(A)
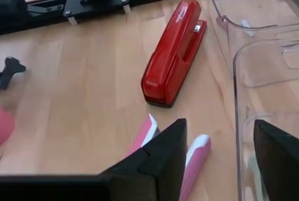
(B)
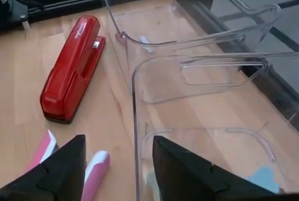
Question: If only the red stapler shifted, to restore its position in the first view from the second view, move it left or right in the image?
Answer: right

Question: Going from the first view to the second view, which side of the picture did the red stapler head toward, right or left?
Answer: left

